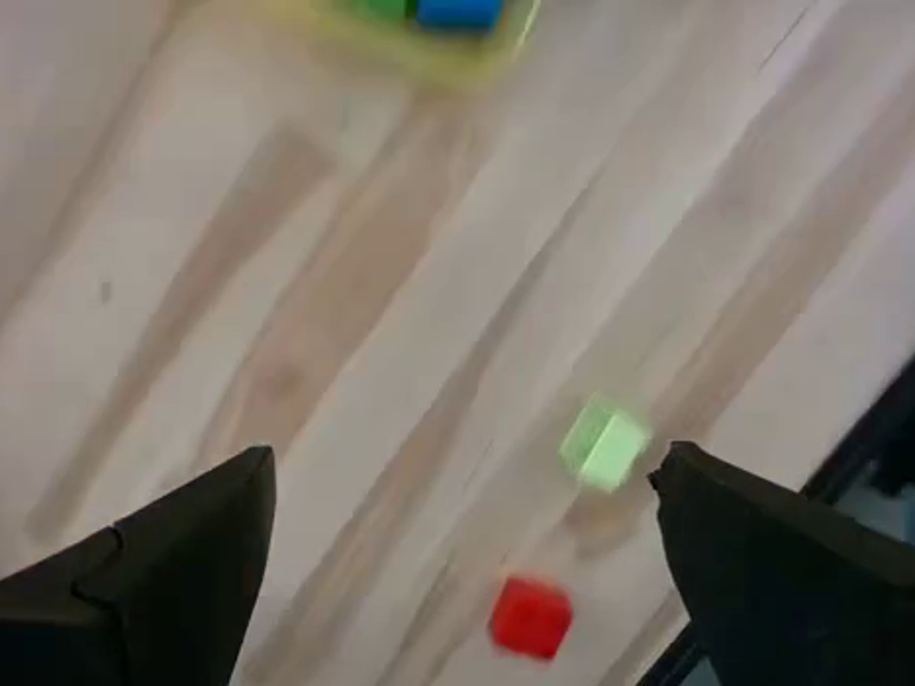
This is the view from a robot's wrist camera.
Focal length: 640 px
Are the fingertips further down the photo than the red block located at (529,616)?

no

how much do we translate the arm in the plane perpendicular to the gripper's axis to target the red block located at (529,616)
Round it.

right 2 inches, then down 7 inches

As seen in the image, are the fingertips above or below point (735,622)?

above

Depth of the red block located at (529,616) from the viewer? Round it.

approximately 12 inches

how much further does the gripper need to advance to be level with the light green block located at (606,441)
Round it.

approximately 6 inches

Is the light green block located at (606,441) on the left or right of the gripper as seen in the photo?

right

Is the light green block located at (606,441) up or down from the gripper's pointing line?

down

